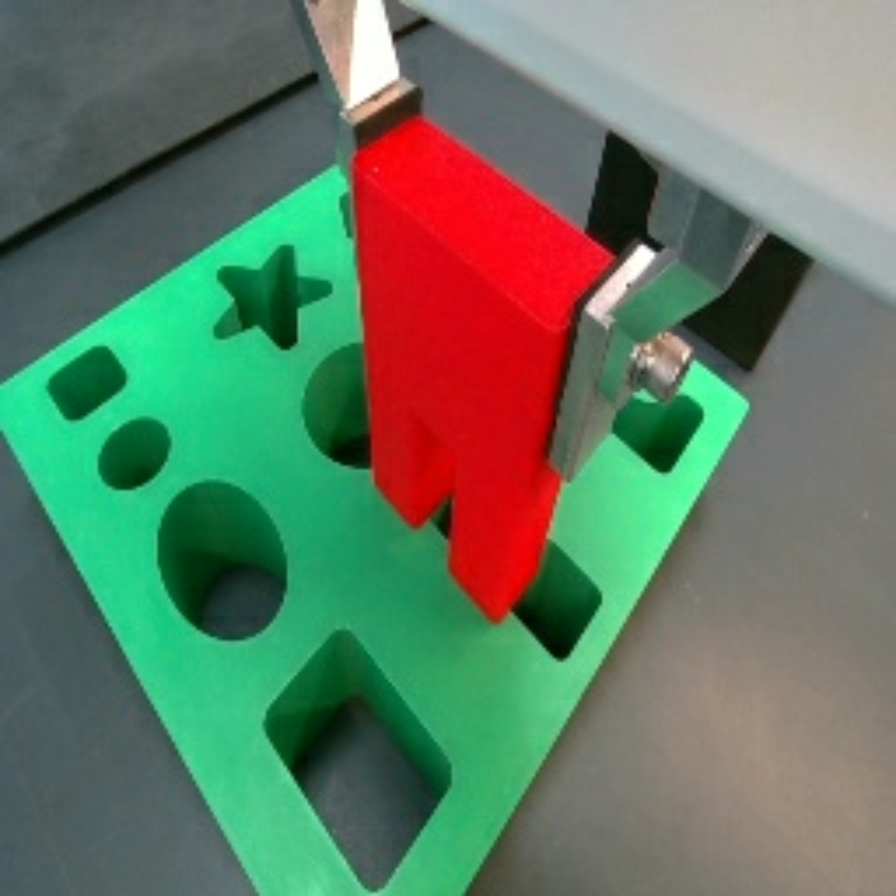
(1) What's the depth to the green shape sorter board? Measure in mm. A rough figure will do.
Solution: 215 mm.
